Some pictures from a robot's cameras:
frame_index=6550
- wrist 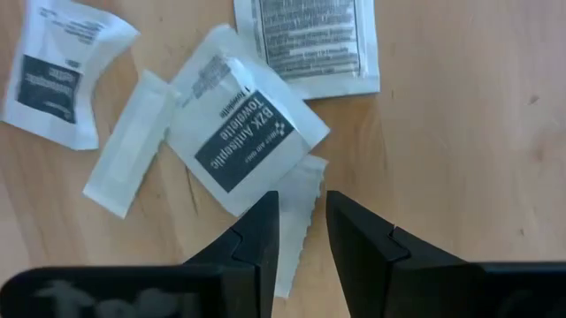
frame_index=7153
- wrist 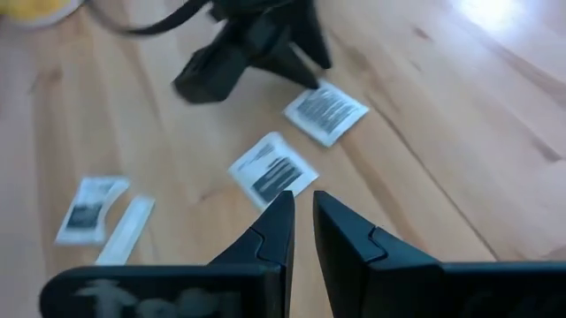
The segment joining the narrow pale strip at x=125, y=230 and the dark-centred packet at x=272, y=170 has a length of 12.6 centimeters.
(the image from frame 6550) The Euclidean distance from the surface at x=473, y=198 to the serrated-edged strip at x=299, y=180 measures 6.5 centimeters.
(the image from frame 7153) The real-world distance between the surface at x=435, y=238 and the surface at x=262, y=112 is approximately 16.8 centimeters.
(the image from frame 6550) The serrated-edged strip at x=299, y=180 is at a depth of 11.1 centimeters.
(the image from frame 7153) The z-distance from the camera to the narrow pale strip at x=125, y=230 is 22.6 centimeters.
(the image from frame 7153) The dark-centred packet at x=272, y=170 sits 23.1 centimeters from the camera.
